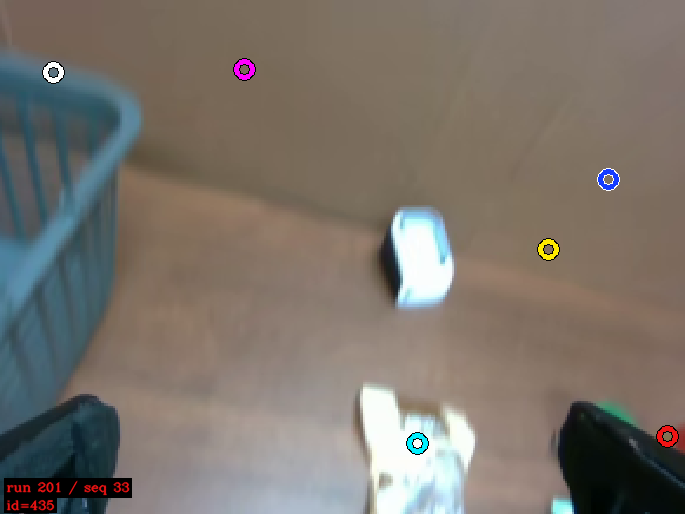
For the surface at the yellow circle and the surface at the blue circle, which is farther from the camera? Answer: surface at the yellow circle
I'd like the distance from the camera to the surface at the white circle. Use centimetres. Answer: 43.7
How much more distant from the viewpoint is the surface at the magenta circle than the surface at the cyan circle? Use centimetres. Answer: 9.5
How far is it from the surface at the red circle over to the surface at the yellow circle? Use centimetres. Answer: 33.9
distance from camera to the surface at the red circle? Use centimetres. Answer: 70.4
